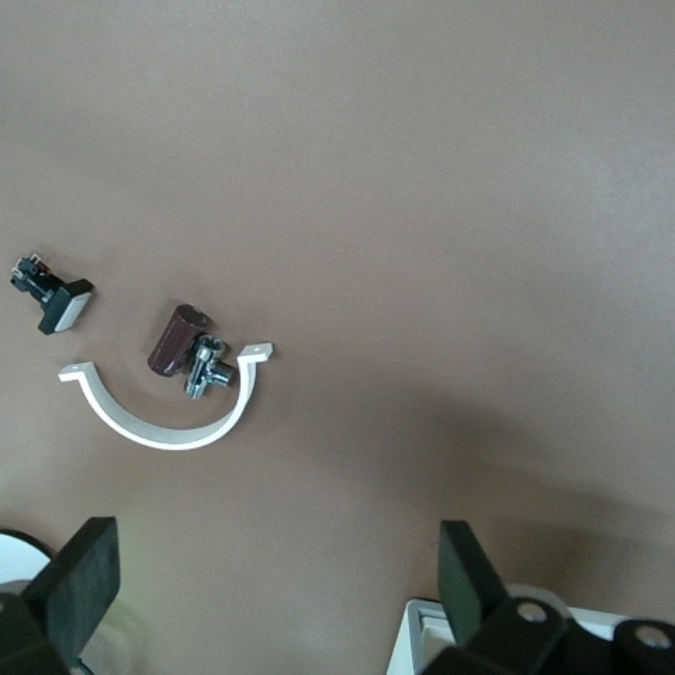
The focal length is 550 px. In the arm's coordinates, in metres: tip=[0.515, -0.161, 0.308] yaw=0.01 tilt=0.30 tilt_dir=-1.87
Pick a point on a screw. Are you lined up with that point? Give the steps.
Screw: pixel (203, 367)
Going straight down, the gripper lands at: (335, 279)
Error right in the picture ≈ -0.116 m
Error up in the picture ≈ -0.077 m
Picture right, in the arm's axes = (cos(yaw), sin(yaw)) = (cos(0.01), sin(0.01)) = (1.000, 0.010)
Picture up, in the arm's axes = (-sin(yaw), cos(yaw)) = (-0.010, 1.000)
Move = error right × picture right + error up × picture up = -0.116 × (1.000, 0.010) + (-0.077) × (-0.010, 1.000) = (-0.115, -0.078) m
New position = tip + move = (0.515, -0.161) + (-0.115, -0.078) = (0.400, -0.239) m
Distance to move = √((-0.115)² + (-0.078)²) = 0.139 m
Lined up (within 0.02 m)? 0.139 ≥ 0.02, so no
